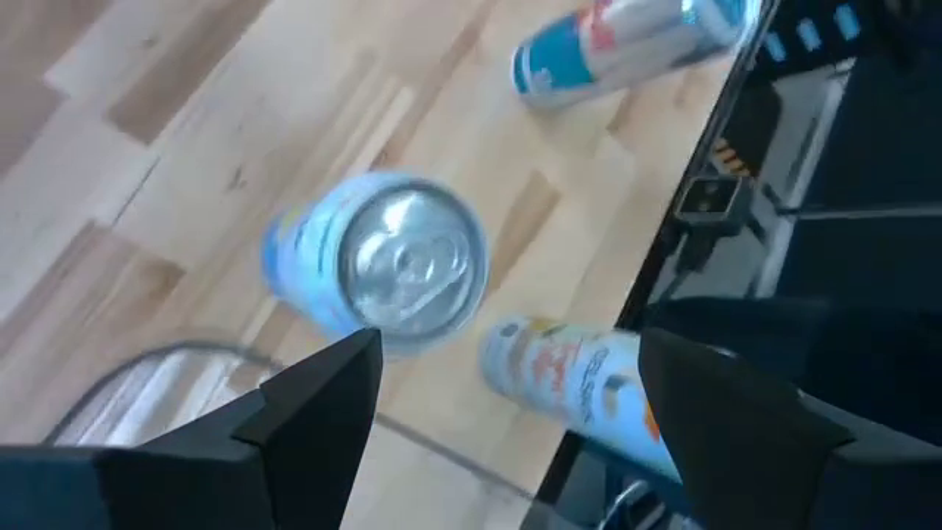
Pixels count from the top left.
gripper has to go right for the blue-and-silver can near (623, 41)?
yes
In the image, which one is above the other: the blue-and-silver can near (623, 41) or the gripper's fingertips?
the blue-and-silver can near (623, 41)
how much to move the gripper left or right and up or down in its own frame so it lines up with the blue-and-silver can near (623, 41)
2.6 inches right, then 3.2 inches up
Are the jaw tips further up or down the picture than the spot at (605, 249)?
down
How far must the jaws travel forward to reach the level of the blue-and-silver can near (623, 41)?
roughly 6.8 inches
